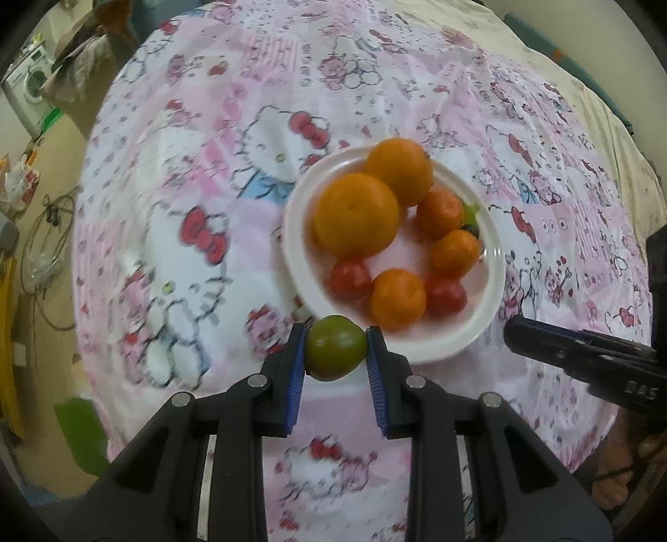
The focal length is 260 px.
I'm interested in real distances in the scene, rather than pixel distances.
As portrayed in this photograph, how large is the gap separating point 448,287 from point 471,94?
1.213ft

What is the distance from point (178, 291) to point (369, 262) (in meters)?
0.150

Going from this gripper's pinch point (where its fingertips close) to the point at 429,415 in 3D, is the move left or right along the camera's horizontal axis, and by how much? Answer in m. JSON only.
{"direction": "right", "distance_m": 0.027}

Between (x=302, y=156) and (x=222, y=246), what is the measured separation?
0.383ft

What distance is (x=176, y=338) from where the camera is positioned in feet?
0.475

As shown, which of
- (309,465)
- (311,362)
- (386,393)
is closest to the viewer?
(386,393)

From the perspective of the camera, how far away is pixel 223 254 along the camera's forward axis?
17.7 centimetres

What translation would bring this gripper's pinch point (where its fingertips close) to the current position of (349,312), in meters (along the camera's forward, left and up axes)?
(0.051, -0.011, 0.003)

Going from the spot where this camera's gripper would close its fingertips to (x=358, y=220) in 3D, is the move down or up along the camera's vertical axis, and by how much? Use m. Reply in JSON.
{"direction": "up", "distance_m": 0.066}

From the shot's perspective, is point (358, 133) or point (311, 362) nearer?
point (311, 362)

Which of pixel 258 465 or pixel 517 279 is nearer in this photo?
pixel 258 465

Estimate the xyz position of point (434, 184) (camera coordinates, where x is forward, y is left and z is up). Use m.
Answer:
(0.234, -0.099, 0.083)

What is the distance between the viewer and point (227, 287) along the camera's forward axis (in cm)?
17.1

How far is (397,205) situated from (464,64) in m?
0.435

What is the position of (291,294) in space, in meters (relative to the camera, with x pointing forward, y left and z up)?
(0.184, 0.031, -0.019)

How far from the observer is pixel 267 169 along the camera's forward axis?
0.718 feet

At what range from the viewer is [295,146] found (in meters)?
0.231

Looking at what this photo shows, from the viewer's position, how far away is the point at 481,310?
0.620 feet

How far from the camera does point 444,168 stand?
0.756 ft

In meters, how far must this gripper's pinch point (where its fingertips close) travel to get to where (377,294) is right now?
0.055

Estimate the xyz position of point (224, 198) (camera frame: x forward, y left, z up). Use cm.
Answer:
(18.7, 8.8, 5.5)

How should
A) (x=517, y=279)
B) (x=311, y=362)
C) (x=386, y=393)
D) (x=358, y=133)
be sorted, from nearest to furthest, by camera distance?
1. (x=386, y=393)
2. (x=311, y=362)
3. (x=517, y=279)
4. (x=358, y=133)

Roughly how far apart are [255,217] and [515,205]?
28.2cm

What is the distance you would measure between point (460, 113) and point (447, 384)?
1.171 feet

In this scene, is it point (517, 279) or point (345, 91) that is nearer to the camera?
point (517, 279)

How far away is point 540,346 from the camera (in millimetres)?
110

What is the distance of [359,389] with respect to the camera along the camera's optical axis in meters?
0.171
